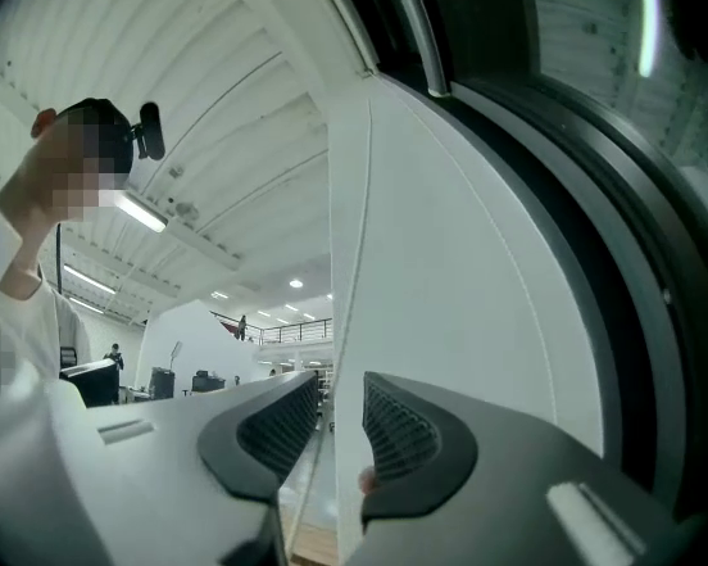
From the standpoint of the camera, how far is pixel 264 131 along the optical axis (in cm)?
100.4

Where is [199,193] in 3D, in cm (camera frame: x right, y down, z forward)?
(-133.0, -78.6, 129.4)

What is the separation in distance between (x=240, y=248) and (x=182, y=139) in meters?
1.312

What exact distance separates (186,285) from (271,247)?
1.852m

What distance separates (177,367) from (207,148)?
14.539ft

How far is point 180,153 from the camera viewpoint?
3.102ft

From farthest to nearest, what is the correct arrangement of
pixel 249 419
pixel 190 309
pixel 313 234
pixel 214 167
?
pixel 190 309 > pixel 313 234 > pixel 214 167 > pixel 249 419

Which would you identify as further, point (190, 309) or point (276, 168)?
point (190, 309)

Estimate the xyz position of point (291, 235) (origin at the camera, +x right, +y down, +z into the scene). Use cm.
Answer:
(-65.3, -50.3, 194.2)

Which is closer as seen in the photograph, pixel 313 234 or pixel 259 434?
pixel 259 434

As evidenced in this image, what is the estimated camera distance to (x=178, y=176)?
109.9 cm

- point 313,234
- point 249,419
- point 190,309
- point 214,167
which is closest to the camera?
point 249,419

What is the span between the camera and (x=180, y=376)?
301.8cm

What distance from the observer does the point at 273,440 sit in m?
0.065

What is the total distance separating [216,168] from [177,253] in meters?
1.479

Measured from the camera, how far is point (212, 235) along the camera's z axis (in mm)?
1763

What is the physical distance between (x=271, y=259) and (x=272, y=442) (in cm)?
209.8

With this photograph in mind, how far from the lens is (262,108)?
0.863m

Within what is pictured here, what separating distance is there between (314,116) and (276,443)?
145.7cm

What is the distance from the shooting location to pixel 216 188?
1.297 m

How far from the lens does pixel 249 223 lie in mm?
1720

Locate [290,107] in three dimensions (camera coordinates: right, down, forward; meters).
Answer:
(-0.369, -1.075, 0.895)

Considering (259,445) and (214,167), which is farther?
(214,167)
